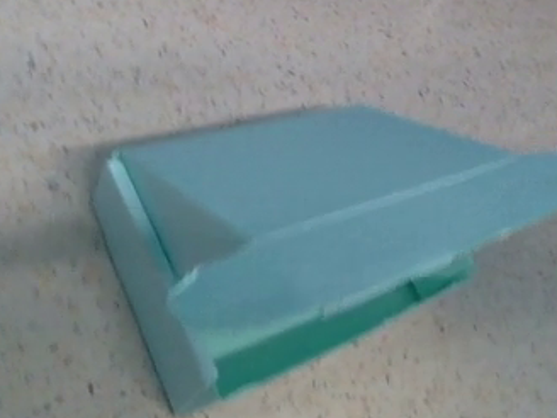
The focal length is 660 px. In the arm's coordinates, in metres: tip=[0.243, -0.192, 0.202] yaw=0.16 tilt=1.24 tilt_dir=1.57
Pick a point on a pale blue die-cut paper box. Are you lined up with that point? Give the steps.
Pale blue die-cut paper box: pixel (267, 240)
Spot straight below the gripper: below the picture
Error right in the picture ~ 0.030 m
Error up in the picture ~ 0.071 m
Picture right, in the arm's axes = (cos(yaw), sin(yaw)) = (cos(0.16), sin(0.16)) = (0.987, 0.159)
Picture up, in the arm's axes = (-sin(yaw), cos(yaw)) = (-0.159, 0.987)
Move = error right * picture right + error up * picture up = 0.030 * (0.987, 0.159) + 0.071 * (-0.159, 0.987) = (0.018, 0.075) m
Target = tip + move = (0.243, -0.192) + (0.018, 0.075) = (0.261, -0.117) m
Length of the move = sqrt(0.018**2 + 0.075**2) = 0.077 m
Lined up (within 0.02 m)? 0.077 >= 0.02, so no
